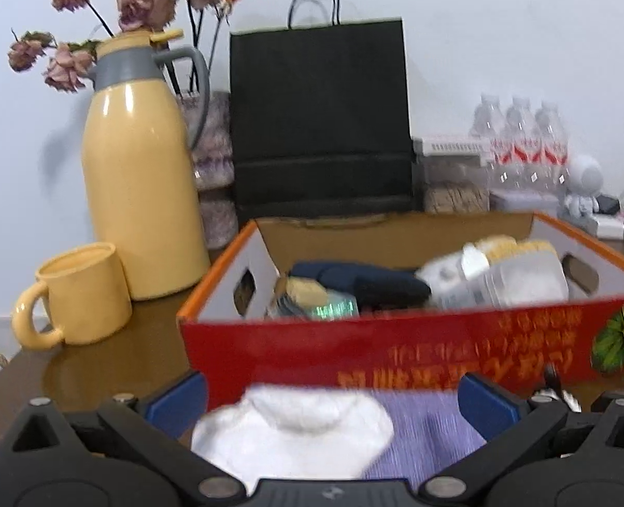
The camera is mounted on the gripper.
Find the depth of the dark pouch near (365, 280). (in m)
The camera is 0.283 metres from the dark pouch near (365, 280).

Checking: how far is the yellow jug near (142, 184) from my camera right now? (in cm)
The depth is 39.1 centimetres.

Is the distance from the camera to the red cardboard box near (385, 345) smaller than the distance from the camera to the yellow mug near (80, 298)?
Yes.

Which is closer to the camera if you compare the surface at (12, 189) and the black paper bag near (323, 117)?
Closer: the black paper bag near (323, 117)

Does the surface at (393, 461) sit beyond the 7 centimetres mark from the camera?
Yes.

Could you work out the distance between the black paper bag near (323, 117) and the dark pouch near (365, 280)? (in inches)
Straight line: 12.6 inches.

